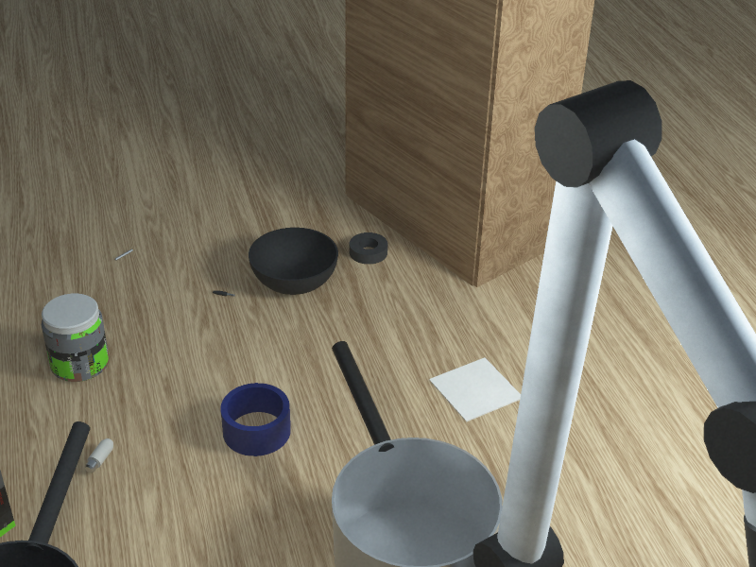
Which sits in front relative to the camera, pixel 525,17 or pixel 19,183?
pixel 525,17
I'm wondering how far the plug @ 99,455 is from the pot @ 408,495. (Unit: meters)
0.41
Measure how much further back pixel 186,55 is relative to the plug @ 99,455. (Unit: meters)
0.96
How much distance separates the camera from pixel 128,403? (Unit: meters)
1.61
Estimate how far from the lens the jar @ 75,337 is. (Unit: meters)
1.59
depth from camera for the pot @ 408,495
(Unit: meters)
1.46
